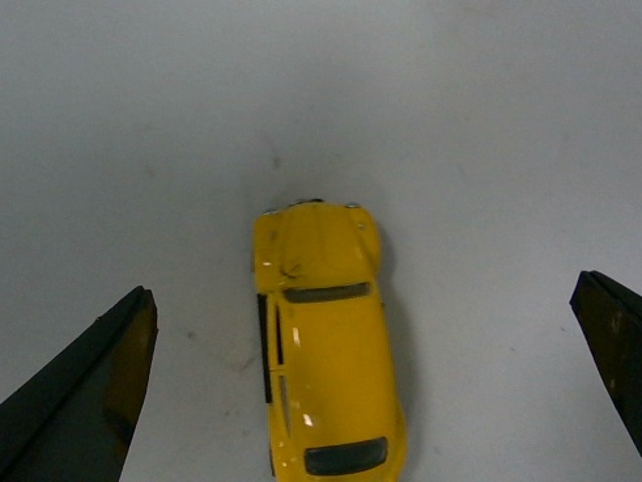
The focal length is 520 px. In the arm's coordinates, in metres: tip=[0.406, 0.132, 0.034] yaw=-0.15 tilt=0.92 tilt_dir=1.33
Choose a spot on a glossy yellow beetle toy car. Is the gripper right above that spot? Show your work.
Glossy yellow beetle toy car: pixel (336, 422)
Where the gripper would land: (297, 328)
Error right in the picture ≈ 0.012 m
Error up in the picture ≈ -0.026 m
Picture right, in the arm's axes = (cos(yaw), sin(yaw)) = (cos(-0.15), sin(-0.15)) = (0.989, -0.149)
Picture up, in the arm's axes = (-sin(yaw), cos(yaw)) = (0.149, 0.989)
Move = error right × picture right + error up × picture up = 0.012 × (0.989, -0.149) + (-0.026) × (0.149, 0.989) = (0.008, -0.028) m
Goal = tip + move = (0.406, 0.132) + (0.008, -0.028) = (0.414, 0.104) m
Length of the move = √(0.008² + (-0.028)²) = 0.029 m
Lined up (within 0.02 m)? 0.029 ≥ 0.02, so no
